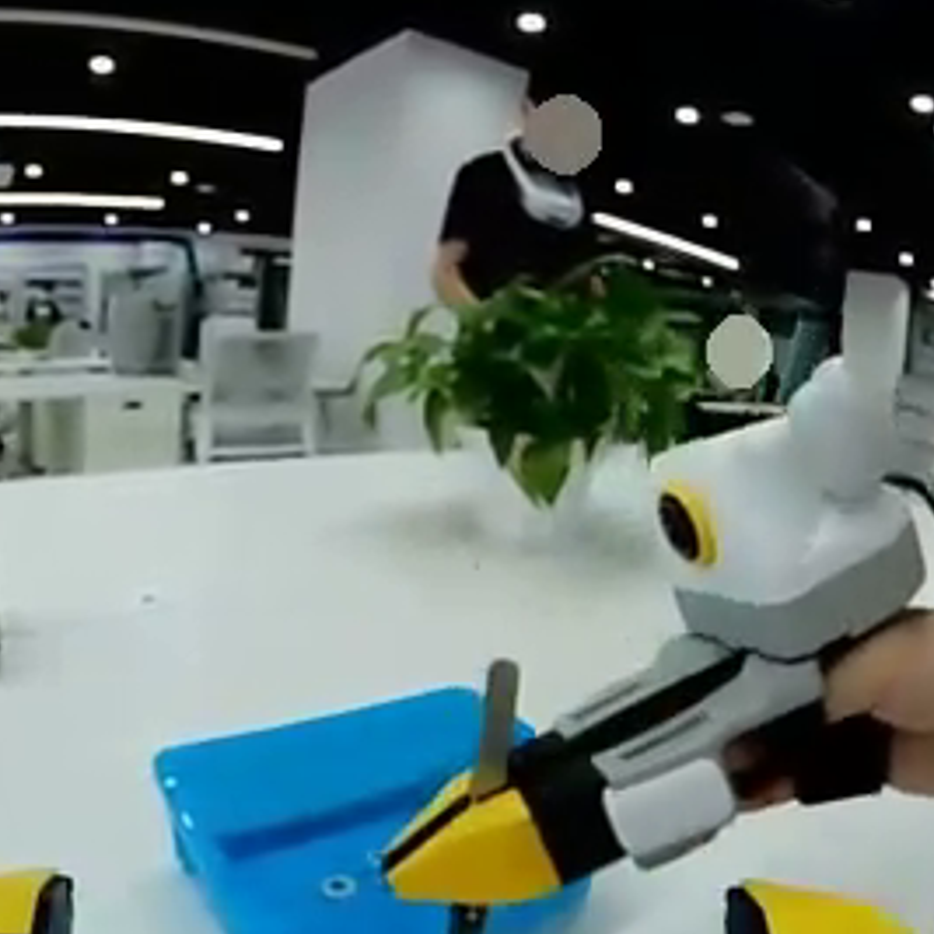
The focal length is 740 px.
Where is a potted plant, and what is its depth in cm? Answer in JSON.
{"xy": [571, 369], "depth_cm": 72.8}
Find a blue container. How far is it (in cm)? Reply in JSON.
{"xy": [285, 809], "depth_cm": 32.3}
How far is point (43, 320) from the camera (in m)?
4.71
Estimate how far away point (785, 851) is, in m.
0.31
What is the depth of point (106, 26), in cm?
288.3
